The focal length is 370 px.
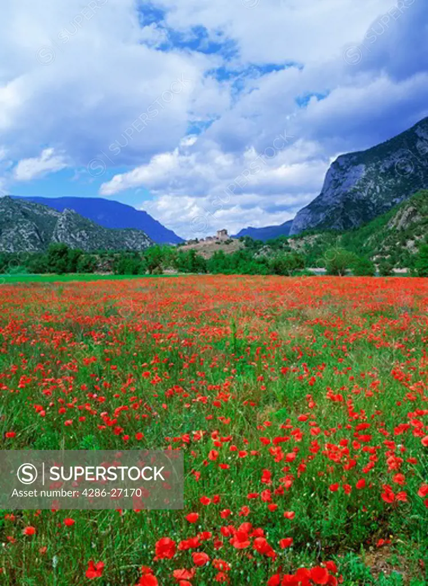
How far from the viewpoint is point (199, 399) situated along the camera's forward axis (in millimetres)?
4027

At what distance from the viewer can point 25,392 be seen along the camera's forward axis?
446cm

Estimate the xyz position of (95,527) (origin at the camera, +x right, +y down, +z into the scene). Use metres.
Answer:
(-0.77, 1.52, 2.39)

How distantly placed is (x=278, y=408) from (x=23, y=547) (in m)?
2.79

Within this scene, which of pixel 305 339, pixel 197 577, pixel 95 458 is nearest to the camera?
pixel 197 577

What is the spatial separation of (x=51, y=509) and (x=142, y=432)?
4.13 ft

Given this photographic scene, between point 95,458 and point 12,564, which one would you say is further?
point 95,458

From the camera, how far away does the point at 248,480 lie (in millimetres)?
2807

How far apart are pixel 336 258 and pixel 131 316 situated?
7330 cm

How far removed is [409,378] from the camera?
454cm

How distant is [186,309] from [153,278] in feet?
69.3

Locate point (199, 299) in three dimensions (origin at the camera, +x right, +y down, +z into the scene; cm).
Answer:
(-56, 23, 1424)

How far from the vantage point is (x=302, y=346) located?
6578 mm

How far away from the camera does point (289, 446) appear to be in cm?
322

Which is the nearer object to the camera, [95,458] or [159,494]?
[159,494]

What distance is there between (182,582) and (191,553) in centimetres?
57

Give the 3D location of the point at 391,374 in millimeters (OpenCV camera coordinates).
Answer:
(2342, 1078, 4883)

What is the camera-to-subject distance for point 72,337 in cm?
766

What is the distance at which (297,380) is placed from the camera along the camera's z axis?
478 cm

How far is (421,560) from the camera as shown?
212cm

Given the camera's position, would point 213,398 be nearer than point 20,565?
No

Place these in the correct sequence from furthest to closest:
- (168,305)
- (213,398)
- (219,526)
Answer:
(168,305)
(213,398)
(219,526)

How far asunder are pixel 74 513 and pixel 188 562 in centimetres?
87
